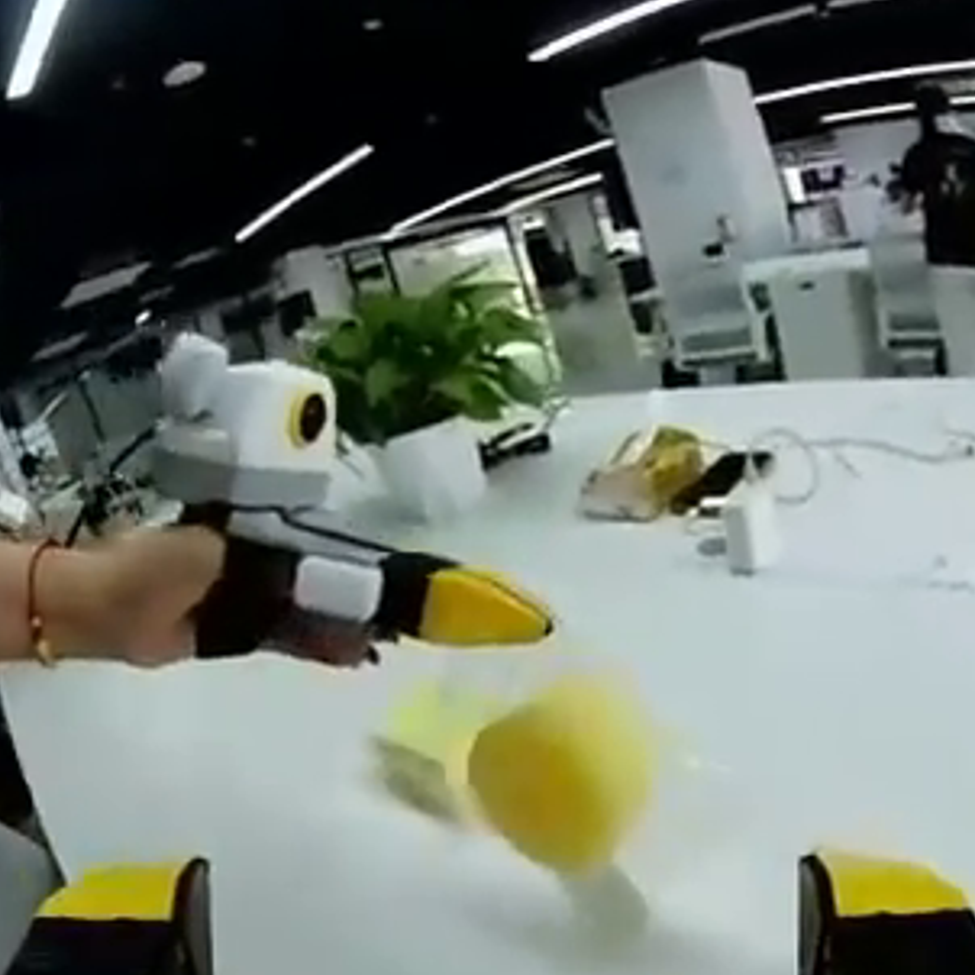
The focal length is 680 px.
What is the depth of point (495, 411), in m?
0.87
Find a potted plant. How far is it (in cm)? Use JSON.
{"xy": [421, 366], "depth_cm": 84.2}
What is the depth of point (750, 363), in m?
3.07
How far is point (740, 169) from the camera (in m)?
4.50
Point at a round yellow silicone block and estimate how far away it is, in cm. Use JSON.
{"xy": [556, 769], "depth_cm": 25.3}
